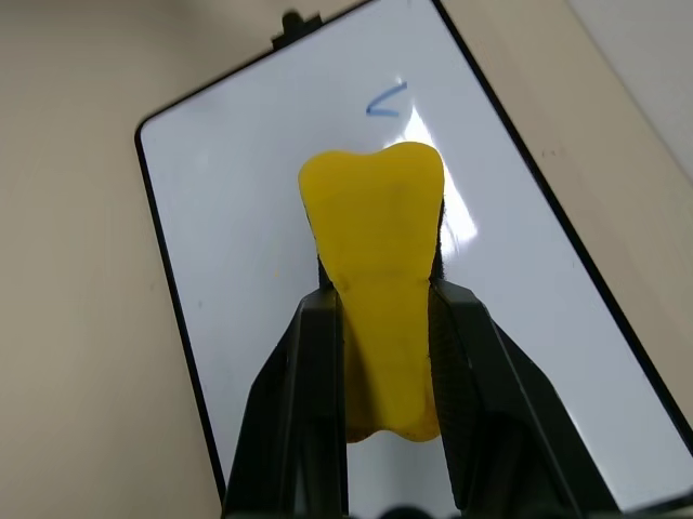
### Depth to the eraser at x=379, y=281, please.
0.094 meters.

### Depth to the point at x=188, y=225, please.
0.249 meters.

### Depth to the point at x=393, y=226, please.
0.096 meters.

### Depth to the point at x=672, y=96, please.
0.215 meters.

### Depth to the point at x=377, y=235, please.
0.096 meters.

